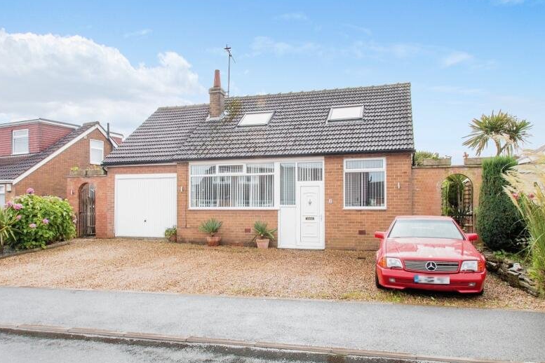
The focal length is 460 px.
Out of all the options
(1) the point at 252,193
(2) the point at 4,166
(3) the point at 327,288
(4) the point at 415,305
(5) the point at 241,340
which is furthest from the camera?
(2) the point at 4,166

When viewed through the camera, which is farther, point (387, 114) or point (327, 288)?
point (387, 114)

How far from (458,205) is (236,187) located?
23.5 feet

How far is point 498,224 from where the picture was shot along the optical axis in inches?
440

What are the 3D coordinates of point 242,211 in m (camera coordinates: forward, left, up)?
(15.21, 1.01, -1.01)

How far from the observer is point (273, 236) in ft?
48.2

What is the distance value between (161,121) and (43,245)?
7273mm

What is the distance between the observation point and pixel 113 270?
10960 millimetres

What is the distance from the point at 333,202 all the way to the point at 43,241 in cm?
940

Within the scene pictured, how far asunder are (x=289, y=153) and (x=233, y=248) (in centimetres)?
346

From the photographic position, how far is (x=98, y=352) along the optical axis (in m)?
5.44

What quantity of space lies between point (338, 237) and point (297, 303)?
22.1ft

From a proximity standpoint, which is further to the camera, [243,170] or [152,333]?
[243,170]

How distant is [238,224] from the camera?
49.9ft

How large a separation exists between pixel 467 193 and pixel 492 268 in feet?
15.5

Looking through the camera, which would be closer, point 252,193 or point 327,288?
point 327,288

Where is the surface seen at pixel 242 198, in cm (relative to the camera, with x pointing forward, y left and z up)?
(1534, 102, -57)

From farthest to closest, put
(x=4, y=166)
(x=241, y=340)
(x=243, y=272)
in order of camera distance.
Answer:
(x=4, y=166)
(x=243, y=272)
(x=241, y=340)

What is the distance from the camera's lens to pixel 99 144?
25148 mm

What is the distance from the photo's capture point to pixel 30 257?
13025mm

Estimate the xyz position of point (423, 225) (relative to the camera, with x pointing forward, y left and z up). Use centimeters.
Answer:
(955, -306, -89)

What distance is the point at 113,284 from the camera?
31.1ft

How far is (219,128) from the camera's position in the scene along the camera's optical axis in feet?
55.9
